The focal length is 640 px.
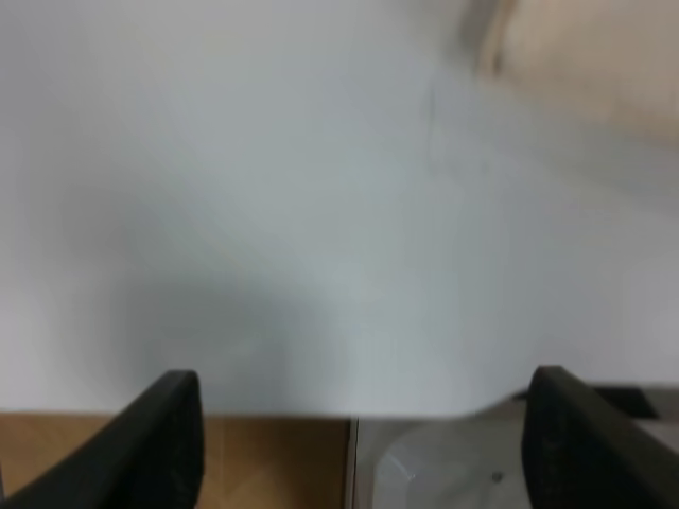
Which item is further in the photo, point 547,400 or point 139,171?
point 139,171

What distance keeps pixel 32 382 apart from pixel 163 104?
0.586ft

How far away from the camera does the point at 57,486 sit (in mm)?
83

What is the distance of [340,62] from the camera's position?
1.038 ft

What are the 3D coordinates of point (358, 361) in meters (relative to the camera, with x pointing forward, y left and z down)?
(0.369, -0.007, 0.059)

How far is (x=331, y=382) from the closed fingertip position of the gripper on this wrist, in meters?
0.254

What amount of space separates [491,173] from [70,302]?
238 millimetres

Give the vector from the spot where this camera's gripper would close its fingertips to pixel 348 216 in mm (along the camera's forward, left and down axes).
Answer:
(218, 2, -52)

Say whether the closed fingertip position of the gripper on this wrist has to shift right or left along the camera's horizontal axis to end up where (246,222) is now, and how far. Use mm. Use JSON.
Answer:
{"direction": "left", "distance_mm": 56}

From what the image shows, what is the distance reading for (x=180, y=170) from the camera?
13.11 inches

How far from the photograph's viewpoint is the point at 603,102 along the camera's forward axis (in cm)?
32.8

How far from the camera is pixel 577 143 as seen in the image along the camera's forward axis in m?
0.332

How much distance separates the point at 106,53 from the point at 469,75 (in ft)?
0.581

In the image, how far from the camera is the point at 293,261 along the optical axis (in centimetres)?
34.9

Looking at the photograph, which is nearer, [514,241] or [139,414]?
[139,414]

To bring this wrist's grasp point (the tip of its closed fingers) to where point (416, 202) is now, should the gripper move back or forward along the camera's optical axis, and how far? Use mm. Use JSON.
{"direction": "forward", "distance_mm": 216}

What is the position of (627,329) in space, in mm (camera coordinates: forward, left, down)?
(366, -159, 40)

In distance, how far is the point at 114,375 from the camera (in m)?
0.371

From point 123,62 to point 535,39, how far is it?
0.656 feet

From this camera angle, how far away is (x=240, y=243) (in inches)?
13.61

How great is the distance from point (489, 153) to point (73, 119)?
0.211 metres

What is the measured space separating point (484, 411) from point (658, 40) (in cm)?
22.0

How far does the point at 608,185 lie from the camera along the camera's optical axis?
339mm

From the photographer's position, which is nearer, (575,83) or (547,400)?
(547,400)

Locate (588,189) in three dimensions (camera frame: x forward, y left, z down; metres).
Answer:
(0.340, -0.127, -0.036)
